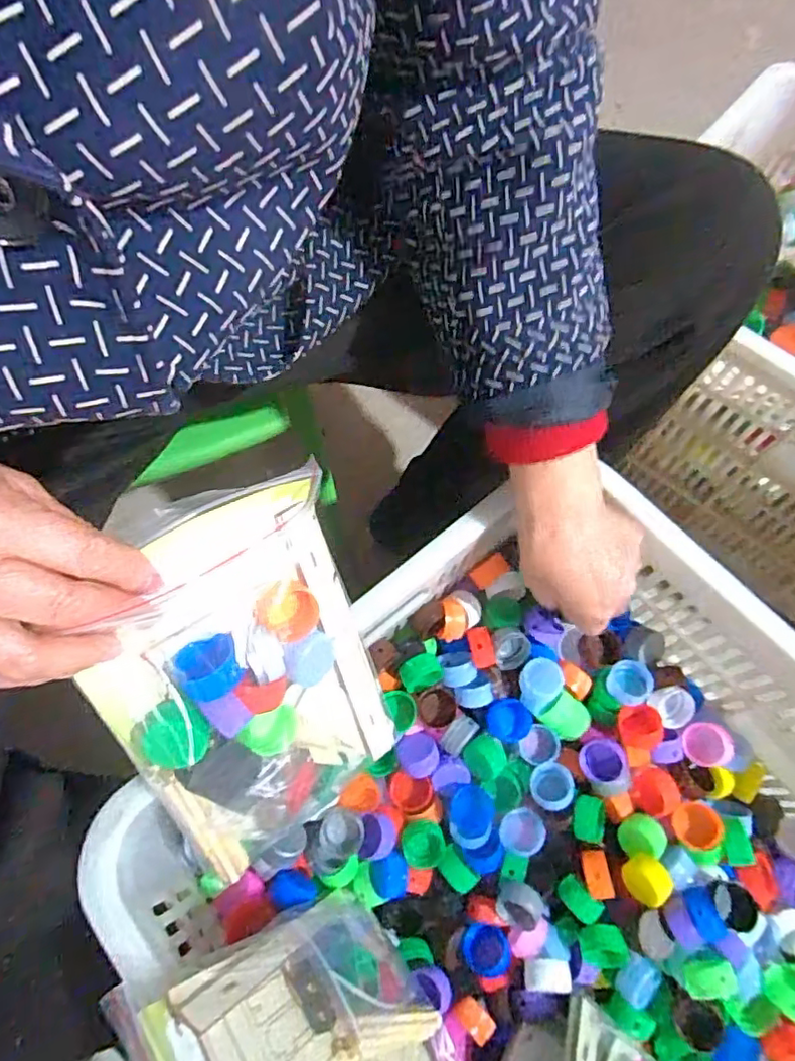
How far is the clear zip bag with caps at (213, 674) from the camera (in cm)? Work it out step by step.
Edges: (128, 494), (240, 878)
Real span ≈ 22.0 cm
Span in pixels = √((240 − 128)² + (878 − 494)²) = 400 px
Focal length ≈ 600 px
Distance from the camera = focal length × real span / span in pixels = 600 × 22.0 / 400 = 33.0 cm
